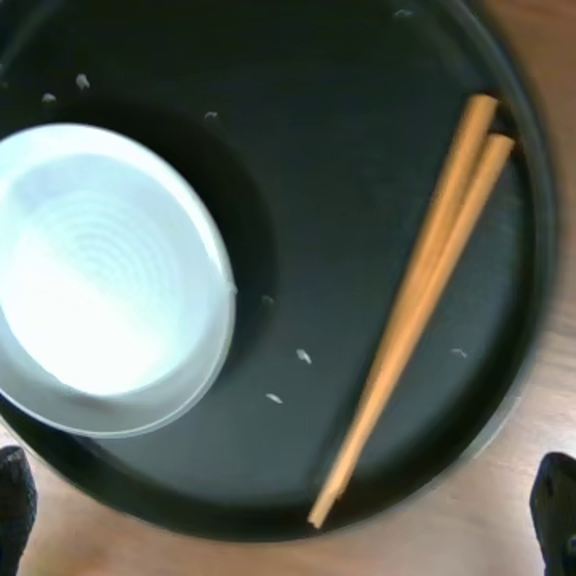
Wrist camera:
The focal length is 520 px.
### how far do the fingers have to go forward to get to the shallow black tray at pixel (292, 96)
I'd say 0.223 m.

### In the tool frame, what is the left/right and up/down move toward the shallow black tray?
Move the gripper 0.007 m to the right and 0.048 m up.

